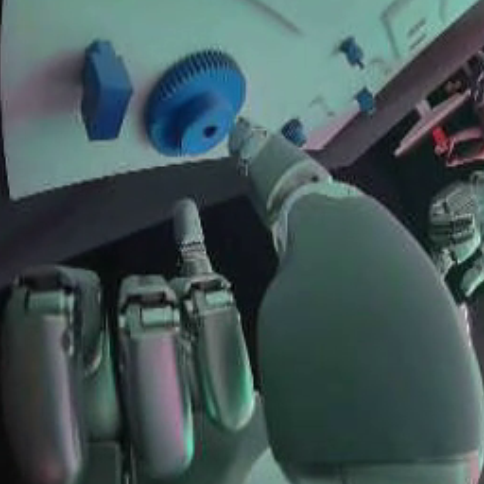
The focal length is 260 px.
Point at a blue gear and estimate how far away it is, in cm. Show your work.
Position in the image: (195, 104)
Opposite edges: (154, 145), (236, 63)
Size in the image = √((236 − 154)² + (145 − 63)²) = 116 px
True size ≈ 5.4 cm
Distance = focal length × true size ÷ size in the image = 260 × 5.4 ÷ 116 = 12.1 cm
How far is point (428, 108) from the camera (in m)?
1.295
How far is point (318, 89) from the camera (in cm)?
21.6
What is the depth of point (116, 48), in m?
0.080
